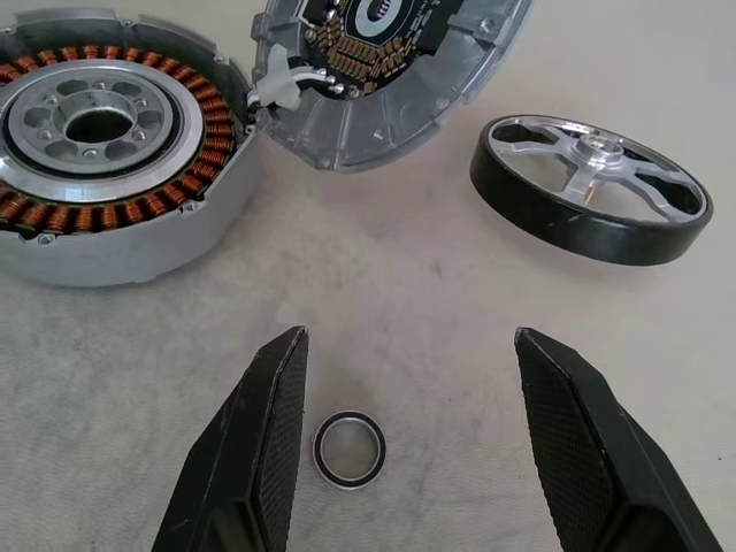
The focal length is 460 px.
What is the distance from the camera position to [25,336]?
4.92 inches

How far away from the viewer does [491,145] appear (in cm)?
16.3

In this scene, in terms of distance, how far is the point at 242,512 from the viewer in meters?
0.061

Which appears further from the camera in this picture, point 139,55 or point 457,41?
point 139,55

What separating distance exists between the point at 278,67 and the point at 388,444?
0.393 ft

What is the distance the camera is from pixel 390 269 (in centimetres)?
16.0

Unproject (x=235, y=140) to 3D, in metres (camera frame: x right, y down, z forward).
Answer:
(-0.041, -0.043, 0.149)

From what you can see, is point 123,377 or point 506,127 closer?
point 123,377

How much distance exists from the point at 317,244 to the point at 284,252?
1.2 cm

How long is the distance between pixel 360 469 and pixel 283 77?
4.66 inches

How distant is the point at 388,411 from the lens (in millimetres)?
132

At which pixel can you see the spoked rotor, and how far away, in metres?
[589,185], 0.171 metres

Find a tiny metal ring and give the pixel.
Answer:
(347, 450)

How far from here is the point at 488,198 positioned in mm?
154

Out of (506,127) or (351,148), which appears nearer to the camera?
(351,148)

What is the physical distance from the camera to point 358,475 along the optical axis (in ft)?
0.395

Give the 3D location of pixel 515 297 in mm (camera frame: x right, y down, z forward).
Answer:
(56, 9, 164)

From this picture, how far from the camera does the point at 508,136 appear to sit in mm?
181

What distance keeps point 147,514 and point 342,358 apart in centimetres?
6.3
